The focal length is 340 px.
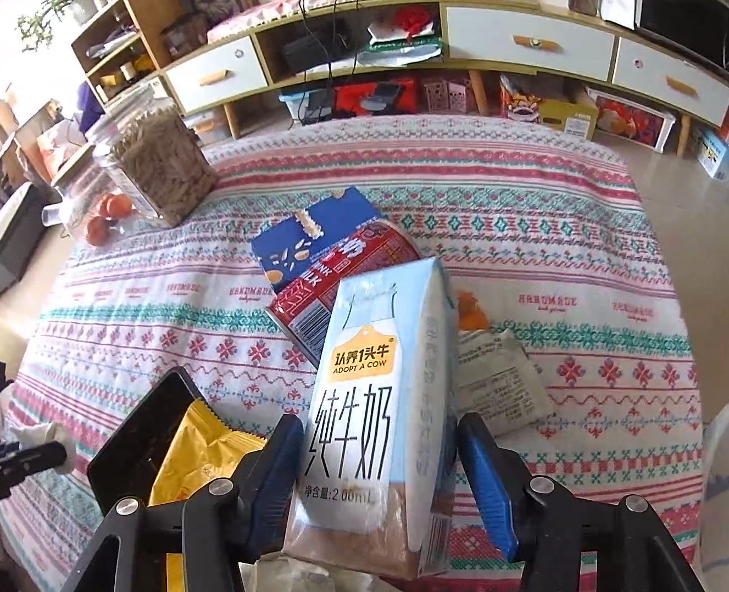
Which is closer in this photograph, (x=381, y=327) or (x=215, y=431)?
(x=381, y=327)

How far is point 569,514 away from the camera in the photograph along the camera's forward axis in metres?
0.055

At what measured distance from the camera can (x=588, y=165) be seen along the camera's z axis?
0.881 feet

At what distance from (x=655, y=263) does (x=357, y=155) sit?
0.288m

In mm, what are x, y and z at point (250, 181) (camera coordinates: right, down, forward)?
(-118, -121, 324)

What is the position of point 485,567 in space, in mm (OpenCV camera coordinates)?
(59, 131, 118)

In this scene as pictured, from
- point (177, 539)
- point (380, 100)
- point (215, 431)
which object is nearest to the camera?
point (177, 539)

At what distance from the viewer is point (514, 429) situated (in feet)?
0.511

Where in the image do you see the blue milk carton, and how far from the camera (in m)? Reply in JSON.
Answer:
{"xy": [380, 405], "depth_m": 0.099}

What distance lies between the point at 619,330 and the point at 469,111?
98.8cm

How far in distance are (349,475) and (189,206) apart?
0.329m

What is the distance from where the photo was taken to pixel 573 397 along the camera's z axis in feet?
0.515

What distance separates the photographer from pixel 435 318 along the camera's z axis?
4.26 inches

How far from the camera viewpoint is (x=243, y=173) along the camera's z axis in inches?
13.19

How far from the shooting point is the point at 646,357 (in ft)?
0.524

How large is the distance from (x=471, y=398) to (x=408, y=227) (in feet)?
0.465

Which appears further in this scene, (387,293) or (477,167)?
(477,167)

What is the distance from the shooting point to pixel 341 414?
103mm
